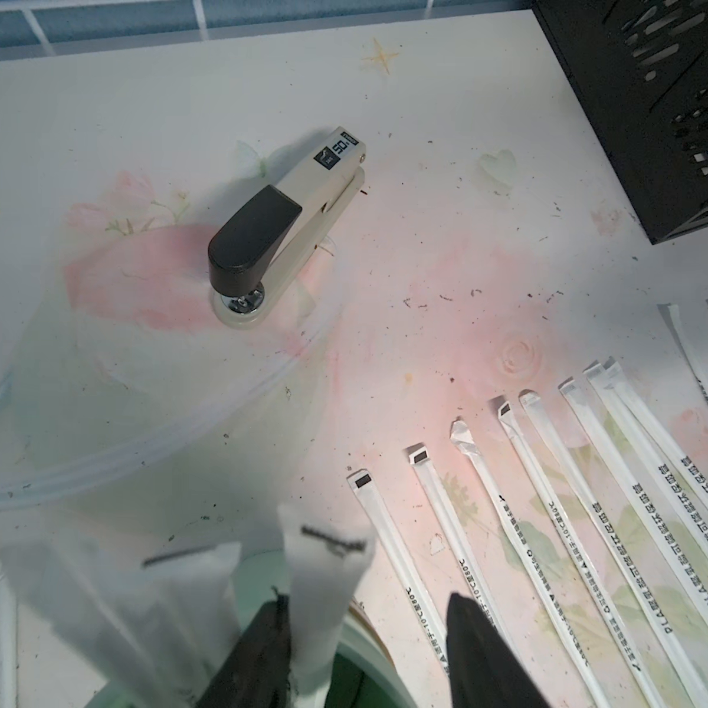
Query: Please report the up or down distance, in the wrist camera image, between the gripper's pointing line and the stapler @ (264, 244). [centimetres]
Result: 5.0 cm up
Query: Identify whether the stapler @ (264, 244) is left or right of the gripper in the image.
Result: left
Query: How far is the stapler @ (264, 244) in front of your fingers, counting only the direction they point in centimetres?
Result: 17.1 cm
